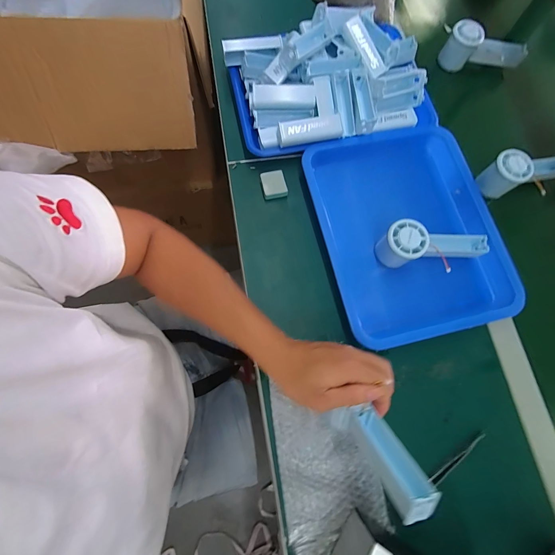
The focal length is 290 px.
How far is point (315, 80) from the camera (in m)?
0.468
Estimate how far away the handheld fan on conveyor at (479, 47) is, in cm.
56.2
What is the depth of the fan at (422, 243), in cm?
44.3
